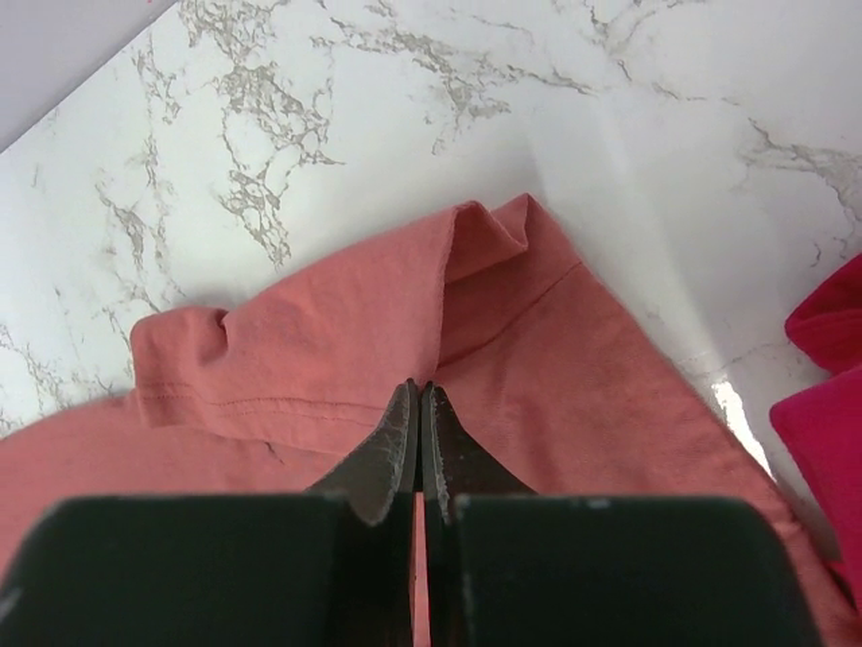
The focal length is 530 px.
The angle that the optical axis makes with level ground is 68 deg.
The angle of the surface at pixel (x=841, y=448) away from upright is 76 deg.
